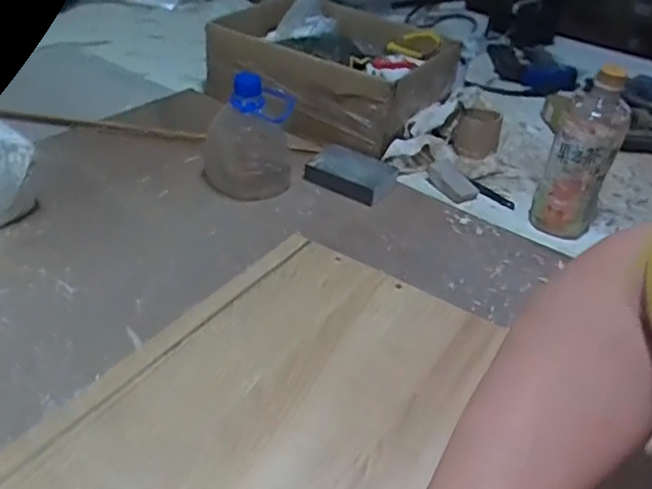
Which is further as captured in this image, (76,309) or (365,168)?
(365,168)

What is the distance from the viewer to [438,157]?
83.6 centimetres

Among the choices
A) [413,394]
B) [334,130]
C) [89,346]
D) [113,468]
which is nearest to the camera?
[113,468]

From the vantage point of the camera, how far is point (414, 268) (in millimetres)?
658

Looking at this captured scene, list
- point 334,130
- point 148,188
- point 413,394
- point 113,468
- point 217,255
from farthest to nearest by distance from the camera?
point 334,130 > point 148,188 > point 217,255 > point 413,394 > point 113,468

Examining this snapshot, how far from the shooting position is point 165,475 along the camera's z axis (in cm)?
37.1

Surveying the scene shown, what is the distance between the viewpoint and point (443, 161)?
0.825m

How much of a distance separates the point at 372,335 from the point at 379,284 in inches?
2.49

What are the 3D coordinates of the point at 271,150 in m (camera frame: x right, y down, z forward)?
(-0.066, -0.113, 0.732)

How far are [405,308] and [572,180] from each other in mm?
298

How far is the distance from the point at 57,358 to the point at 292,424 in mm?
222

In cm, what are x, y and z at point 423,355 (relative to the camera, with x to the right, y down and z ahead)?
(7.7, 8.8, 48.1)

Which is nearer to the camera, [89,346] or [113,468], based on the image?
[113,468]

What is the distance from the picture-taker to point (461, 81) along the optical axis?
43.41 inches

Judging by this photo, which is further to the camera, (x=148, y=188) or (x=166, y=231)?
(x=148, y=188)

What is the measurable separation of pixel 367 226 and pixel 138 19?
825 mm

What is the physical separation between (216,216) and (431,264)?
24.6 centimetres

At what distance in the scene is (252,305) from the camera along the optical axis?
510 millimetres

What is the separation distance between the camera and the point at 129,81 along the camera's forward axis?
1.027 metres

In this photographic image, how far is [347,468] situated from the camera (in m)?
0.392

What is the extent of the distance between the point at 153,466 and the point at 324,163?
45.7 centimetres

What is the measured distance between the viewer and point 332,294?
53.0 cm

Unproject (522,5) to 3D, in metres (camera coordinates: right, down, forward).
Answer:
(0.400, -0.485, 1.241)
